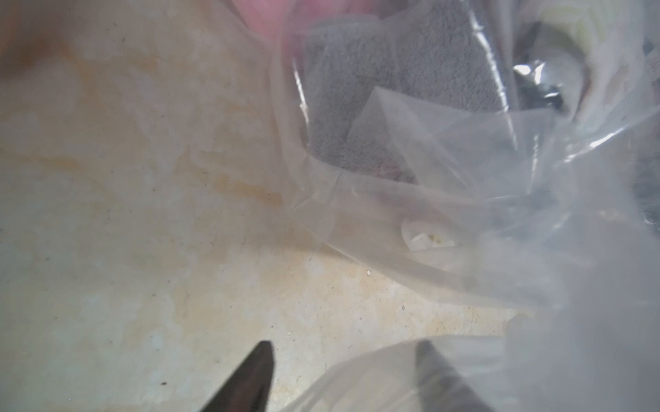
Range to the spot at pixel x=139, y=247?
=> roughly 13.6 centimetres
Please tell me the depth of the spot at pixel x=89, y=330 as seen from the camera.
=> roughly 12.6 centimetres
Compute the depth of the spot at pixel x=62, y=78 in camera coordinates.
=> roughly 12.8 centimetres
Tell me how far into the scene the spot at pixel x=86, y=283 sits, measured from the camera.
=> roughly 12.7 centimetres
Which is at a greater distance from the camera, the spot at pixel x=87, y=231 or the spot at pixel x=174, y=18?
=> the spot at pixel x=174, y=18
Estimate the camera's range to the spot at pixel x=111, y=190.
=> roughly 13.3 centimetres
